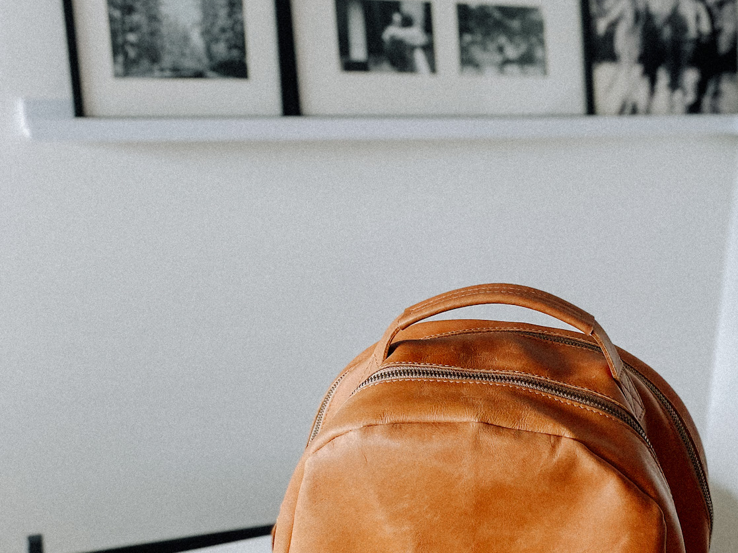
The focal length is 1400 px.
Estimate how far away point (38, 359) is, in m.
2.223
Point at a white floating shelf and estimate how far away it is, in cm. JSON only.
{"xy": [335, 127], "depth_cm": 223.1}
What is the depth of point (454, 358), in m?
1.342
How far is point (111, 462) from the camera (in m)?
2.326
